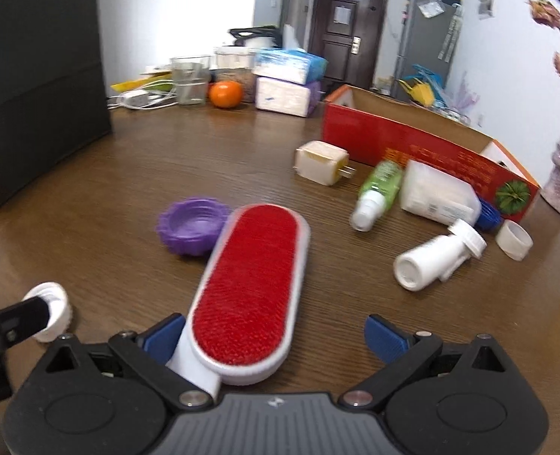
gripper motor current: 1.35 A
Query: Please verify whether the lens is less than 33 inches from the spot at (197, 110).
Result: Yes
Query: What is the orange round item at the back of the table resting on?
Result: The brown tabletop.
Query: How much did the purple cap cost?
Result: Can't tell from the photo.
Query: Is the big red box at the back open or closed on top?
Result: It is open on top.
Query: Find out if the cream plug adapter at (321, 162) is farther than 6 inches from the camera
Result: Yes
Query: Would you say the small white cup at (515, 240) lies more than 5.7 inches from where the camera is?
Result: Yes
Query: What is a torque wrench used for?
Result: It is used to tighten a bolt or nut to a set torque.
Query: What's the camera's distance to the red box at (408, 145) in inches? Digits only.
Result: 12.4
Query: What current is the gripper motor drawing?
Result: The gripper motor is drawing 1.35 A.
